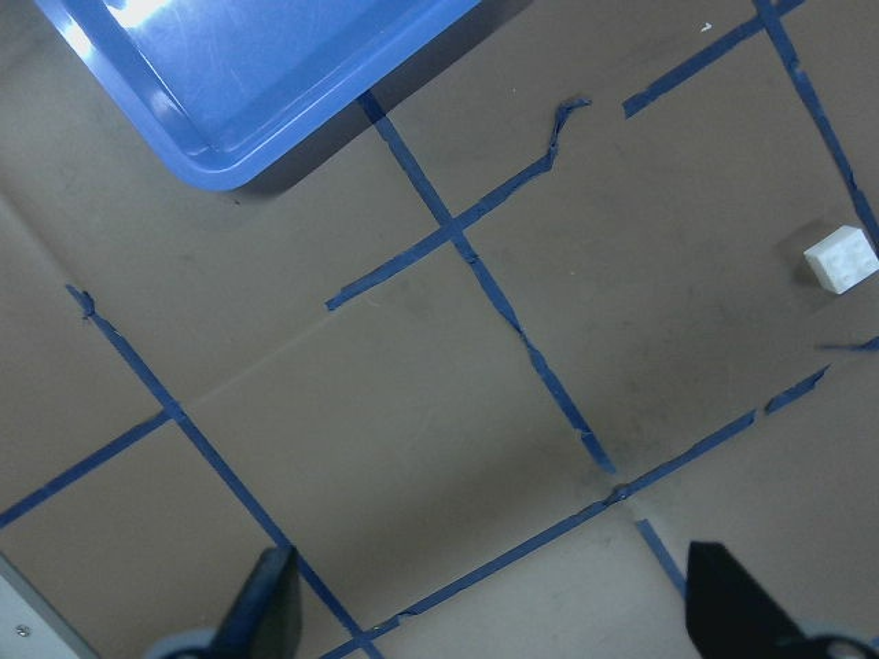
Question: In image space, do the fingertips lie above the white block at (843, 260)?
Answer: no

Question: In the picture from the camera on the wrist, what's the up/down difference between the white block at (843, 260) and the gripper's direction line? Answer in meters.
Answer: 0.074 up

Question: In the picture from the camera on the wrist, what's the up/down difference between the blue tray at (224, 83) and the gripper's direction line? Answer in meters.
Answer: 0.187 up

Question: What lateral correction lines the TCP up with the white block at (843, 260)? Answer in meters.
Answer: 0.250 right

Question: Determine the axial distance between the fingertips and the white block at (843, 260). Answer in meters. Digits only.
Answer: 0.267

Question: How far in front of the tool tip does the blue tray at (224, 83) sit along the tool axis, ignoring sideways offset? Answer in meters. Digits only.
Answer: 0.270

